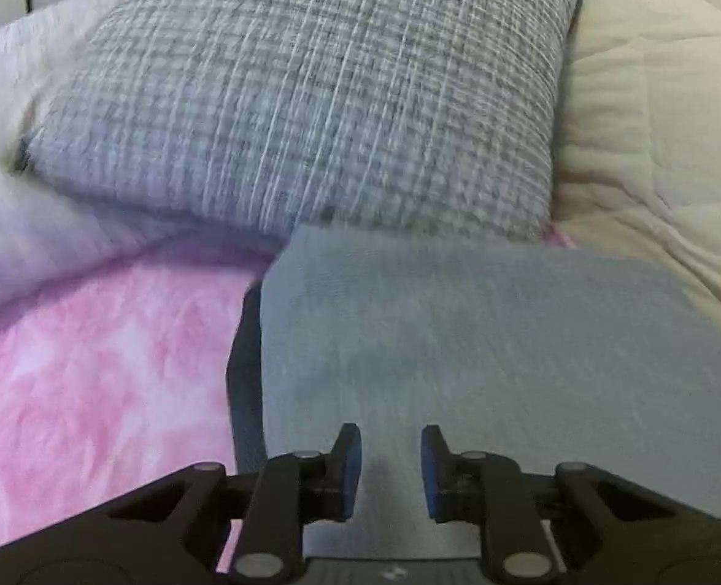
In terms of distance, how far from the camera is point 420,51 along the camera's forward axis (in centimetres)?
27.2

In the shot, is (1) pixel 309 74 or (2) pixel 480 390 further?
(1) pixel 309 74

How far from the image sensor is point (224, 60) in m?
0.260

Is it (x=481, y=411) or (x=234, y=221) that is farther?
(x=234, y=221)

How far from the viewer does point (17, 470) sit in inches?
8.76

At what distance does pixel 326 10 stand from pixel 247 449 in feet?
0.885

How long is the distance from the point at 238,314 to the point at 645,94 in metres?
0.355

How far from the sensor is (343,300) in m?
0.246

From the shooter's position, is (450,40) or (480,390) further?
(450,40)

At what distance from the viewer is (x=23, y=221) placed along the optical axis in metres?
0.269

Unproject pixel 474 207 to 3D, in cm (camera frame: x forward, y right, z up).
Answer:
(29.3, 7.4, 5.7)

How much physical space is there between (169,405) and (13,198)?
197mm

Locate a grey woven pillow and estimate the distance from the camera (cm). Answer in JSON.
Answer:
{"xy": [316, 88], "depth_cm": 27.0}

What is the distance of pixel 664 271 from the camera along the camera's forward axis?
293 mm

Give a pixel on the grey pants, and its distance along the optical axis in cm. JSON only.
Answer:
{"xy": [500, 352], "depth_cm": 22.6}

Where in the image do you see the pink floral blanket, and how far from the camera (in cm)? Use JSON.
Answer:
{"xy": [70, 395], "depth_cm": 26.4}

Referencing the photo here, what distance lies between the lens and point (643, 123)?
0.959 ft

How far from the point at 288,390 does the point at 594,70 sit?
0.342 meters

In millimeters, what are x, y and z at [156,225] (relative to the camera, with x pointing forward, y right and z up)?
(326, -156, 53)

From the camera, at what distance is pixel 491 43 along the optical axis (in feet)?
0.921
